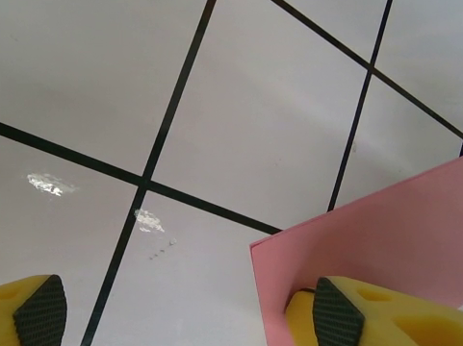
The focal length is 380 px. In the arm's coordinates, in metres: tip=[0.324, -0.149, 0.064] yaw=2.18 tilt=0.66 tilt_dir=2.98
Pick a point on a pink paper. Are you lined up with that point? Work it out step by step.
Pink paper: at (411, 238)
Going straight down, the gripper lands at: (117, 244)
Offset right in the image ≈ 0.179 m
Offset up in the image ≈ -0.015 m
Image right, in the arm's axes = (cos(yaw), sin(yaw)) = (cos(2.18), sin(2.18)) = (-0.572, 0.820)
Image up, in the arm's axes = (-sin(yaw), cos(yaw)) = (-0.820, -0.572)
Move = offset right × image right + offset up × image up = 0.179 × (-0.572, 0.820) + (-0.015) × (-0.820, -0.572) = (-0.090, 0.155) m
Target = tip + move = (0.324, -0.149) + (-0.090, 0.155) = (0.234, 0.006) m
Distance to move = √((-0.090)² + 0.155²) = 0.179 m
Lined up (within 0.02 m)? 0.179 ≥ 0.02, so no
